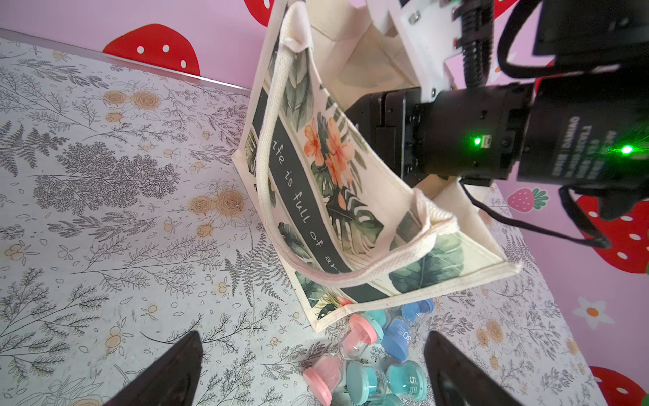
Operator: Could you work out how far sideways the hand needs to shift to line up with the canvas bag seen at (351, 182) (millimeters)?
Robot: 24 right
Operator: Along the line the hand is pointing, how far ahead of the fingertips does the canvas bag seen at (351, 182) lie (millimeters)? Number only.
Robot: 83
